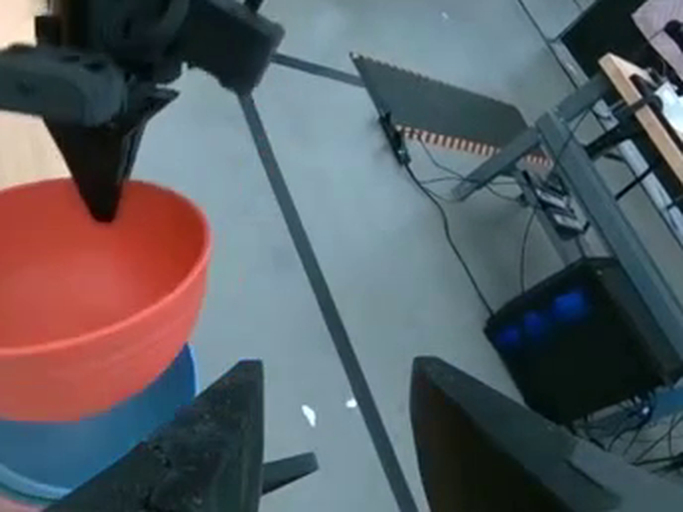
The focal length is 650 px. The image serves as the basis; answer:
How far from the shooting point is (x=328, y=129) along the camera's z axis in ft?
8.37

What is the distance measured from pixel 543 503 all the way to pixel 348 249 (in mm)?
2175

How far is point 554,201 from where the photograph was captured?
2926 mm

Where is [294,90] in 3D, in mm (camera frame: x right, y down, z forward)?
(-192, -654, 2550)

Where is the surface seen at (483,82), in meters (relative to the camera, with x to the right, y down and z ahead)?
(0.797, -0.992, 3.800)

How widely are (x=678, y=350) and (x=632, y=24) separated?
3.10 metres

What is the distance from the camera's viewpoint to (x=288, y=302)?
191.3 cm

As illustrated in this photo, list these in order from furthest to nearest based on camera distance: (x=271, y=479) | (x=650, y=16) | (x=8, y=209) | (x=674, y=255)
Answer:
(x=650, y=16), (x=674, y=255), (x=271, y=479), (x=8, y=209)

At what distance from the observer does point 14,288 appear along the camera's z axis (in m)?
0.34

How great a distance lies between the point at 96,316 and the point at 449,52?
363.8 cm

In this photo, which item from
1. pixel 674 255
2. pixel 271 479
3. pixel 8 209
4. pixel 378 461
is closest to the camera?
pixel 8 209

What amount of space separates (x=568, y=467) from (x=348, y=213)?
7.509ft

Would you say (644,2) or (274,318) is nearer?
(274,318)

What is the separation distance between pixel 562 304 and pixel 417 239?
0.57 meters

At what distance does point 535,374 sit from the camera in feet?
7.83

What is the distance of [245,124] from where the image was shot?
2235 millimetres

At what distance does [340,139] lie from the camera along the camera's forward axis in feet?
8.43

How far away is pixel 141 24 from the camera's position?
0.947 ft

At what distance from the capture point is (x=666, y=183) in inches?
96.09

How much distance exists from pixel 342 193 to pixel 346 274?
0.37 m

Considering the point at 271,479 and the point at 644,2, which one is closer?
the point at 271,479

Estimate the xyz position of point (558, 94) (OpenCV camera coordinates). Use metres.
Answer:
(1.455, -1.095, 4.552)

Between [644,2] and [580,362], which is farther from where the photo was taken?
[644,2]
